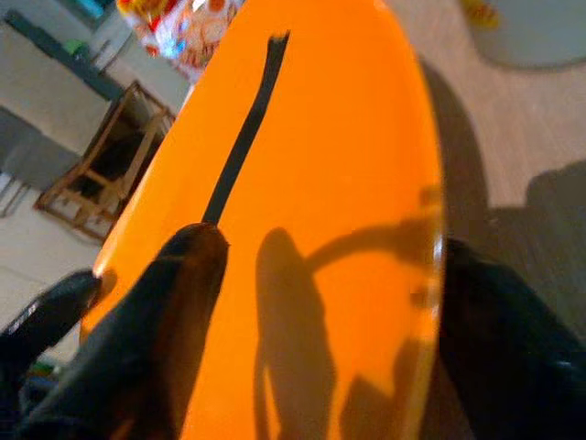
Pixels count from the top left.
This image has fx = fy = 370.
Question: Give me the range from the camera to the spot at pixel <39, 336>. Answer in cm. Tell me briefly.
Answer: The distance between the lens and the spot at pixel <39, 336> is 21 centimetres.

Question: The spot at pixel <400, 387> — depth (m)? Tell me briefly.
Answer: The distance from the camera to the spot at pixel <400, 387> is 0.07 metres.

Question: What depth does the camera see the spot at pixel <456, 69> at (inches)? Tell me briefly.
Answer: The spot at pixel <456, 69> sits 6 inches from the camera.

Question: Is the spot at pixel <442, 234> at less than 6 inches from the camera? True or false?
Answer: true

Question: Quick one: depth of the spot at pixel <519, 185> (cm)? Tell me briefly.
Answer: In this image, the depth of the spot at pixel <519, 185> is roughly 11 centimetres.

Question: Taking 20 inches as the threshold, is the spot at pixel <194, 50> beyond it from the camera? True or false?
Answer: false

